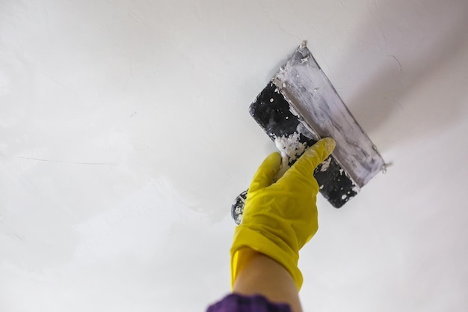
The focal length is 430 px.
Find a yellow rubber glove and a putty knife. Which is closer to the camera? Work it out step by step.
Yellow rubber glove: pixel (280, 211), depth ≈ 59.1 cm
Putty knife: pixel (310, 122), depth ≈ 65.6 cm
Comparison: 59.1 < 65.6
Closer to the camera: yellow rubber glove
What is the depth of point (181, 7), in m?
0.573
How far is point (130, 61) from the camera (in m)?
0.602
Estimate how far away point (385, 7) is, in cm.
57.8
